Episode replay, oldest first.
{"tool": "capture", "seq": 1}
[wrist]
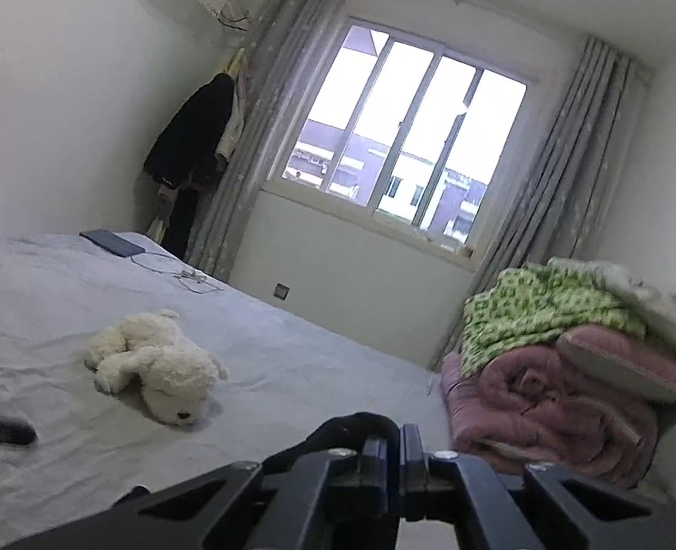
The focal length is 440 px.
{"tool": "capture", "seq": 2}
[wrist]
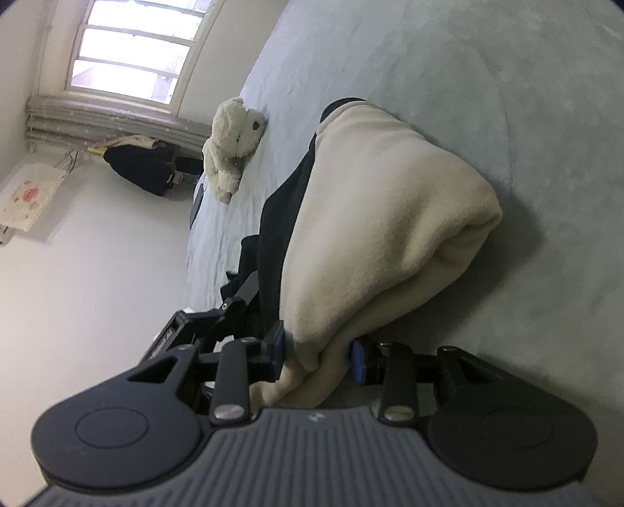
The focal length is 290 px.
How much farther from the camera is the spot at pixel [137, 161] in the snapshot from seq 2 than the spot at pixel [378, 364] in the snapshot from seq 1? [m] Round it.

0.7 m

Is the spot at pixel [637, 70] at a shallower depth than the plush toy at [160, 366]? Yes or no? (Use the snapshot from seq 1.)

no

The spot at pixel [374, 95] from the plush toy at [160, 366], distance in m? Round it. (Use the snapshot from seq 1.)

around 2.6 m

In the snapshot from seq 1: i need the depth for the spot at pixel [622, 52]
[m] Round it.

around 2.3 m

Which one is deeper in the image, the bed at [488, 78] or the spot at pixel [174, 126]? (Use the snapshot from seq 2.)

the spot at pixel [174, 126]

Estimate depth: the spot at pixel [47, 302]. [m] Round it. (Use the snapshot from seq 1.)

around 0.9 m

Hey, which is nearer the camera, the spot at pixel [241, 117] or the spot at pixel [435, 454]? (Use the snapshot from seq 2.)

the spot at pixel [435, 454]

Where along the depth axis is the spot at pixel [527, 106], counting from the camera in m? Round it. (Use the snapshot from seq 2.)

around 0.1 m

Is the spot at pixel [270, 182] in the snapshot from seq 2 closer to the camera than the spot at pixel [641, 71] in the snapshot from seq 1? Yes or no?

yes

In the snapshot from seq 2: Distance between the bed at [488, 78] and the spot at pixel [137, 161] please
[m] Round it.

around 2.8 m

